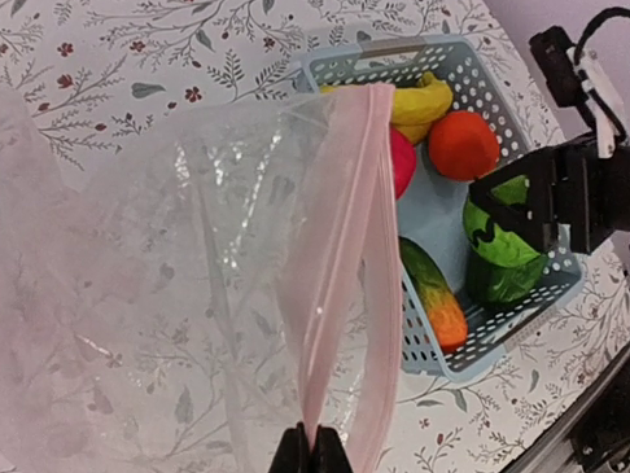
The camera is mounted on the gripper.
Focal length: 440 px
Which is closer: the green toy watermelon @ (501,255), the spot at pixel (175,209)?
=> green toy watermelon @ (501,255)
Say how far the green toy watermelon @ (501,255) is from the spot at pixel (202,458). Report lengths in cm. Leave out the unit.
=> 29.8
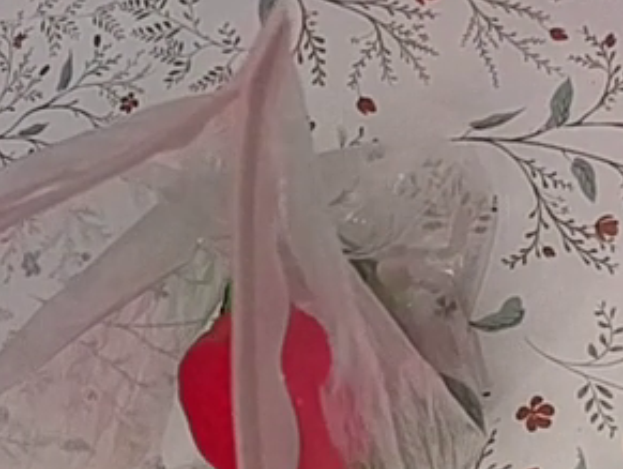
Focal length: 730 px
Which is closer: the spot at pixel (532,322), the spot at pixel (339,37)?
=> spot at pixel (532,322)
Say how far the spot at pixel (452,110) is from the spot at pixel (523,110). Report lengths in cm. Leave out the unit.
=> 3.7
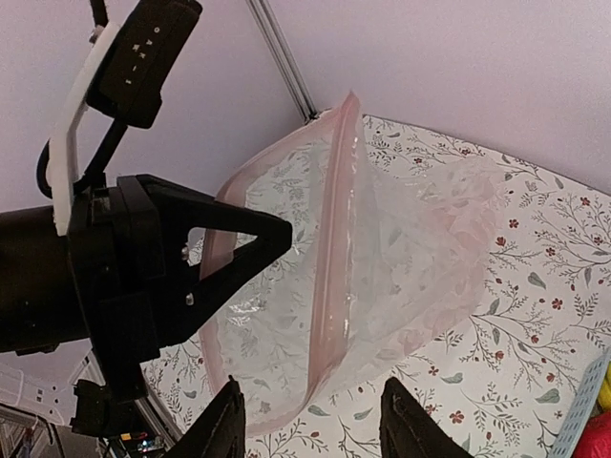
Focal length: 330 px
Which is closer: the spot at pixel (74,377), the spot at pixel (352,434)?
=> spot at pixel (352,434)
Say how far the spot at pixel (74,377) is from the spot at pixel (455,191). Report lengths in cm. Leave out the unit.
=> 87.1
